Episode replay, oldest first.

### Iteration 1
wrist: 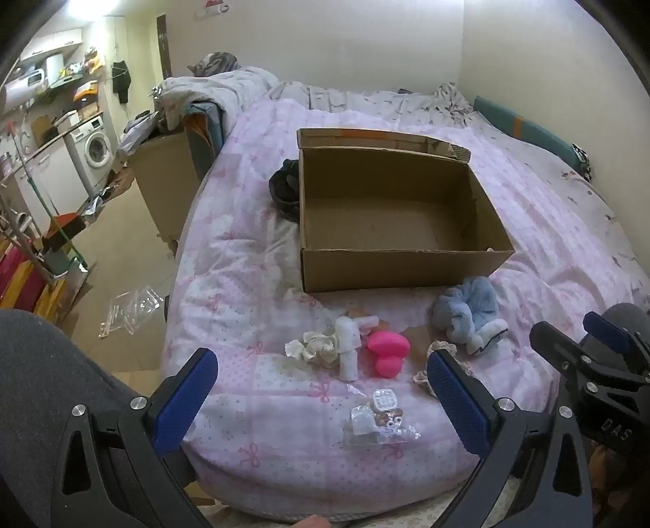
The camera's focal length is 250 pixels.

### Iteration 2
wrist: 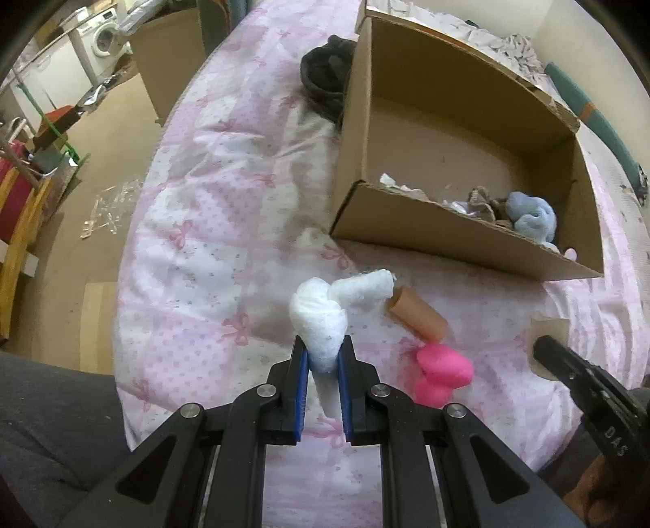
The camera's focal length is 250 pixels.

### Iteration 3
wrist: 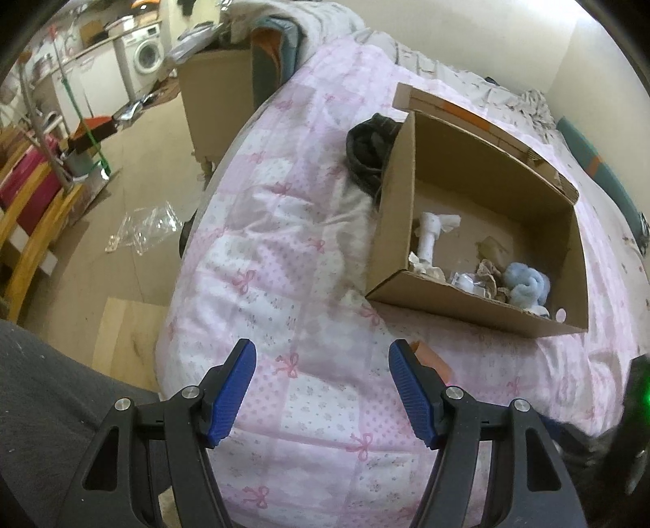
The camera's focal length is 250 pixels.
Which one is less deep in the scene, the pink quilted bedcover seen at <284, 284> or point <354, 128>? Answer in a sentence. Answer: Looking at the pink quilted bedcover seen at <284, 284> and point <354, 128>, the camera sits closer to the pink quilted bedcover seen at <284, 284>.
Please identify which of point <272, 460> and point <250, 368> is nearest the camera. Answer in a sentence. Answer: Between point <272, 460> and point <250, 368>, the one more in the foreground is point <250, 368>.
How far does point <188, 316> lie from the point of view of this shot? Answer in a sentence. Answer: From the lens, point <188, 316> is about 0.210 m away.
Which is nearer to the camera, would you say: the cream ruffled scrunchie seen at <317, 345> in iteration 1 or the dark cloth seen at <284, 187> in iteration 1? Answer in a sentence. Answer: Between the dark cloth seen at <284, 187> in iteration 1 and the cream ruffled scrunchie seen at <317, 345> in iteration 1, the nearer to the camera turns out to be the cream ruffled scrunchie.
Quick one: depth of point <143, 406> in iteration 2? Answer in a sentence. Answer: Looking through the camera, point <143, 406> in iteration 2 is about 0.119 m away.
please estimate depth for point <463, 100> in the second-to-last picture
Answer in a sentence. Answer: Relative to the camera, point <463, 100> in the second-to-last picture sits at a depth of 0.189 m.
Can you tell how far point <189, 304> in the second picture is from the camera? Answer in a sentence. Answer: The distance between the lens and point <189, 304> in the second picture is 0.163 m.
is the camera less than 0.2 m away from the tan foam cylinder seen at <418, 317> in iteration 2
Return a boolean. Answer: true
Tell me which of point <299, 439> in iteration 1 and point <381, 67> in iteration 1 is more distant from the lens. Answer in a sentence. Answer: In terms of distance to the camera, between point <299, 439> in iteration 1 and point <381, 67> in iteration 1 the larger belongs to point <381, 67> in iteration 1.
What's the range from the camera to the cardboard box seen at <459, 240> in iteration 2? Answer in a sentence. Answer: The distance from the camera to the cardboard box seen at <459, 240> in iteration 2 is 0.143 m.
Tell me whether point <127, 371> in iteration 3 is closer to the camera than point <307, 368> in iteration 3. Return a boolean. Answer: false
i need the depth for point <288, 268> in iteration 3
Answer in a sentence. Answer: In camera coordinates, point <288, 268> in iteration 3 has a depth of 0.241 m.
